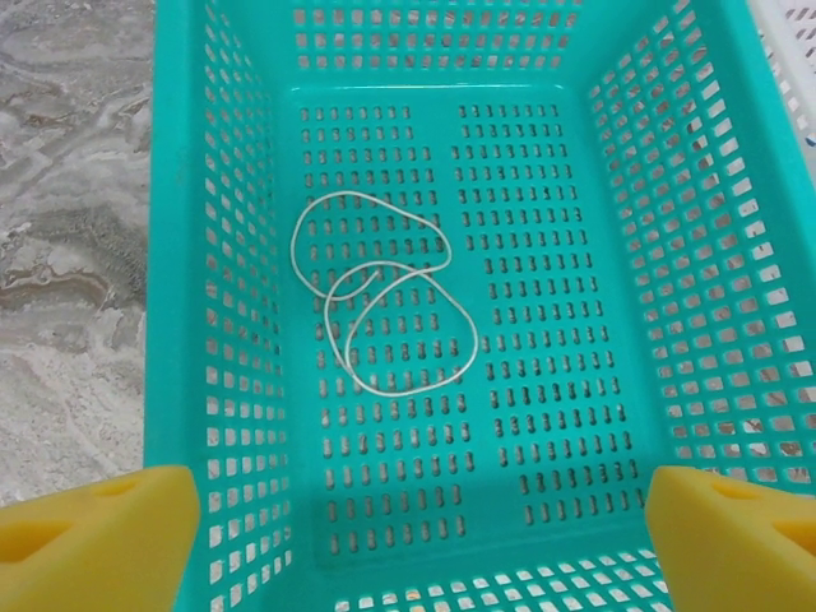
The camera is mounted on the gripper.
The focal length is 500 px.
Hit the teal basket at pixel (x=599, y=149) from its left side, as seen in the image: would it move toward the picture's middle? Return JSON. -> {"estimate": "no"}
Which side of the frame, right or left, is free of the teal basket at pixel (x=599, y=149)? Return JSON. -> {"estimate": "left"}
